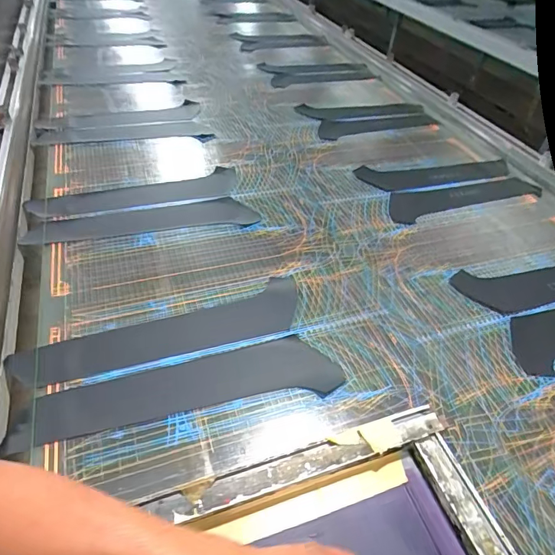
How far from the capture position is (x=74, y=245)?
2.588 feet

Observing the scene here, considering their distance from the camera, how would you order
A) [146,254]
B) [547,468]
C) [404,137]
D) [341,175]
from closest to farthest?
[547,468], [146,254], [341,175], [404,137]

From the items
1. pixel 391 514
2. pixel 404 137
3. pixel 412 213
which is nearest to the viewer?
pixel 391 514

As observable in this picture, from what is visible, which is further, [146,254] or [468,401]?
[146,254]

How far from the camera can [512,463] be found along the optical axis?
540 mm

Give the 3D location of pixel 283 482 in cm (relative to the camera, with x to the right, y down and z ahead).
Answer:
(0.6, 23.3, 48.2)

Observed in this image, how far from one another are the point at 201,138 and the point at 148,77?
56.9 cm

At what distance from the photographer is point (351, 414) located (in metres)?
0.574

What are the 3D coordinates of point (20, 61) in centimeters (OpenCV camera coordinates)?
(-81.2, -68.3, 133.2)

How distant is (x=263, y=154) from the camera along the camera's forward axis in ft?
3.564

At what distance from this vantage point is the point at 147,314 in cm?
68.0

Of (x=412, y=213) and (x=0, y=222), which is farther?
(x=412, y=213)

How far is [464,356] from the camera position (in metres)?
0.658

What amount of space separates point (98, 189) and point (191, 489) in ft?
2.238

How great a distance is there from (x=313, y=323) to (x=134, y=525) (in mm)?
430

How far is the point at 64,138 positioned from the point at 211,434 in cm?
95.5

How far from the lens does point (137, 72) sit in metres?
1.481

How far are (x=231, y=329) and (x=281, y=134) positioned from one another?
2.530 ft

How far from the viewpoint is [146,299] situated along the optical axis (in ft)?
2.314

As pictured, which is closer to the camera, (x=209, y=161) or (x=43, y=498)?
(x=43, y=498)

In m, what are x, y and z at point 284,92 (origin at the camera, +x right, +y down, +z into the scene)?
(0.025, -0.628, 1.422)

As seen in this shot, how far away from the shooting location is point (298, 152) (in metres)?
1.109

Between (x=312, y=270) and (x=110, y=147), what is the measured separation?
67.6 centimetres
